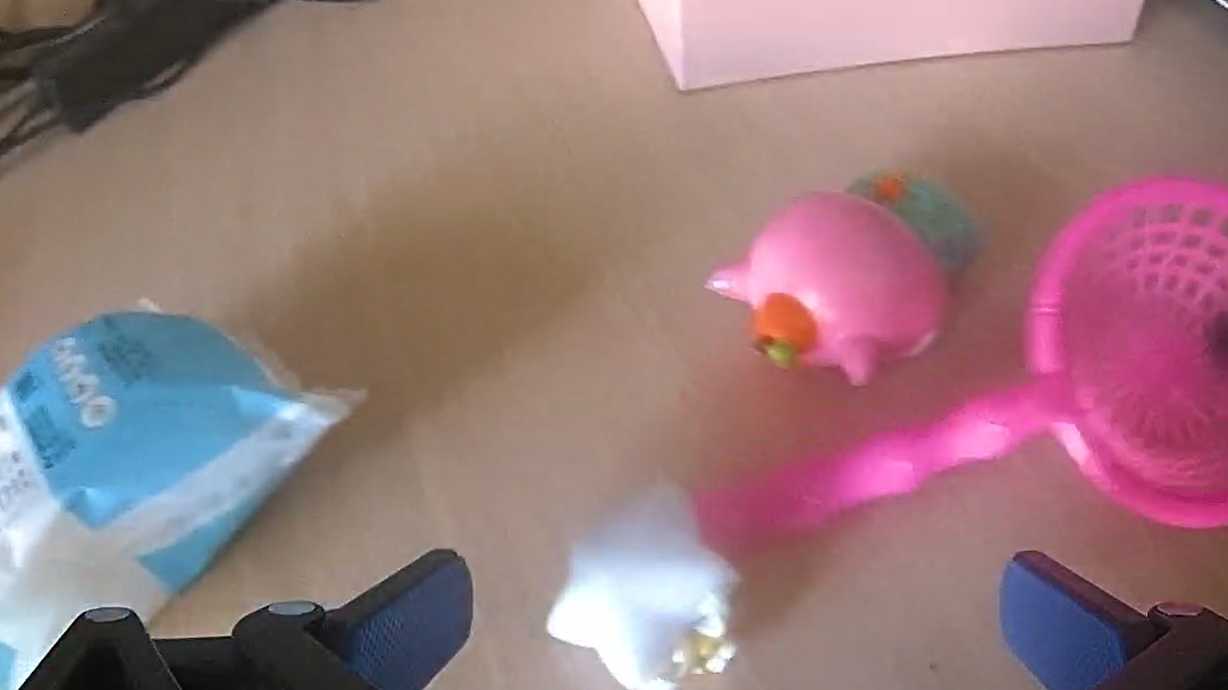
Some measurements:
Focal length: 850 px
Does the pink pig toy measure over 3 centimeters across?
Yes.
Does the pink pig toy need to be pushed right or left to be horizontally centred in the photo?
Left.
